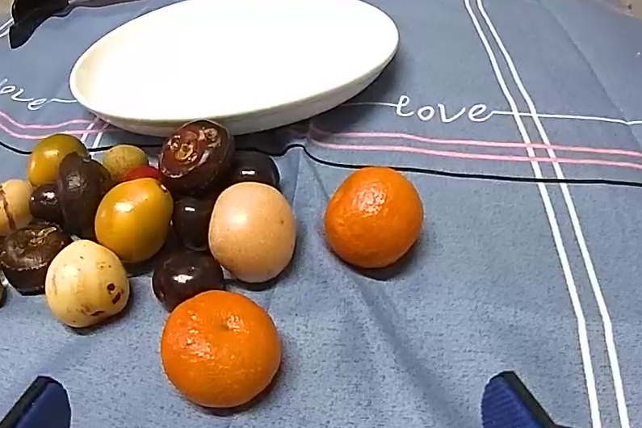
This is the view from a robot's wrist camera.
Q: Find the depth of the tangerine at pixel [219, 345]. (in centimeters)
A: 17.0
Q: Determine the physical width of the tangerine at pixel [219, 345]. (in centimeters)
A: 4.4
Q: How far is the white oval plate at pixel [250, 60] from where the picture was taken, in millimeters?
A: 392
